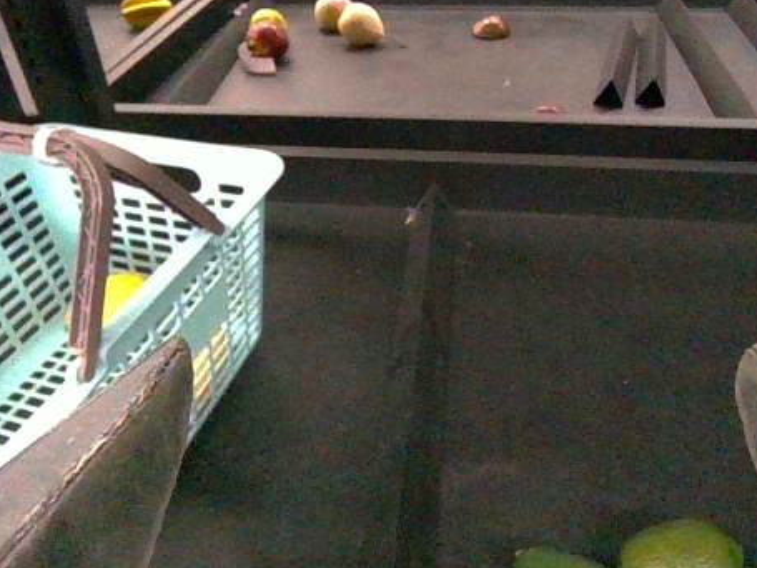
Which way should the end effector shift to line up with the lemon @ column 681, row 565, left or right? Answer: Easy: right.
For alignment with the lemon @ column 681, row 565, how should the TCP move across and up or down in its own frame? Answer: You'd move 6.3 in to the right and 12.6 in down.
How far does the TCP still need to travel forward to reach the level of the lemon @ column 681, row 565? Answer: About 6.6 in along the axis.
